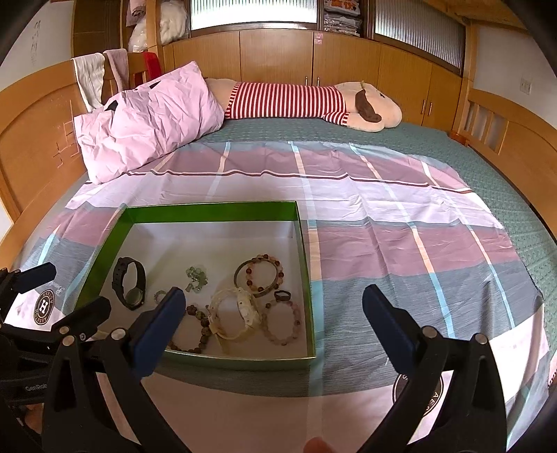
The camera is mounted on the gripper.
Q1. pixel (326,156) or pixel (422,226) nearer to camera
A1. pixel (422,226)

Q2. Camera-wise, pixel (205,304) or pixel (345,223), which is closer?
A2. pixel (205,304)

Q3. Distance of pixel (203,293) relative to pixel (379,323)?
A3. 0.238 meters

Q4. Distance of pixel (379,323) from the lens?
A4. 0.084 meters

